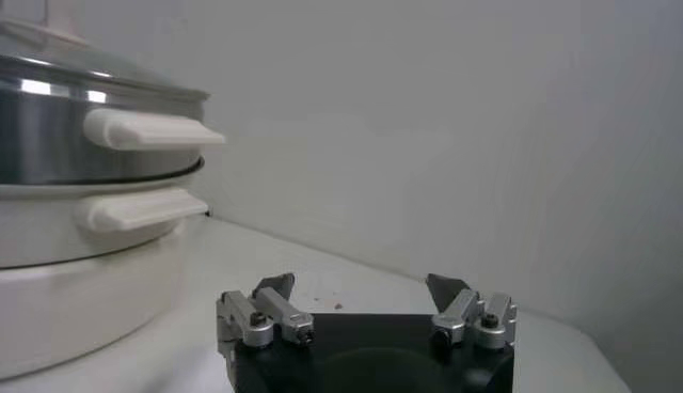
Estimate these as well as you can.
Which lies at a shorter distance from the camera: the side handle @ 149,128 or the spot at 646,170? the side handle @ 149,128
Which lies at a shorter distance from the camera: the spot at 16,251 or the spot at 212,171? the spot at 16,251
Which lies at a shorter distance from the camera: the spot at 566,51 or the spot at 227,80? the spot at 566,51
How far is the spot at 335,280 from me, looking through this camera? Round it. ~19 in
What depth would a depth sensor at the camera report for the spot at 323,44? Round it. ~21 in
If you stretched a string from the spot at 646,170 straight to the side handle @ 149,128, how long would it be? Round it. ~21 in
